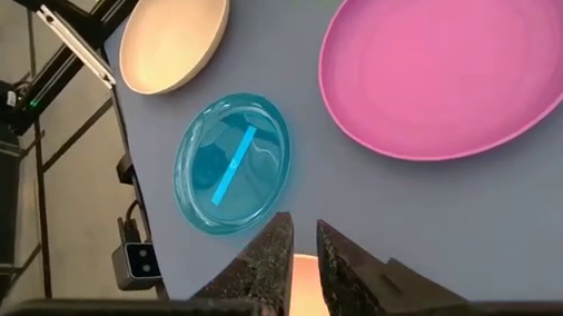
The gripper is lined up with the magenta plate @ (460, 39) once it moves 14.8 centimetres right and 4.8 centimetres up.
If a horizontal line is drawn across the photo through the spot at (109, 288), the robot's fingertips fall above it.
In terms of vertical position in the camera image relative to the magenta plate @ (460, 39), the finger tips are further down.
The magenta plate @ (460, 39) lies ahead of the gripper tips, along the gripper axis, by 21.0 centimetres.
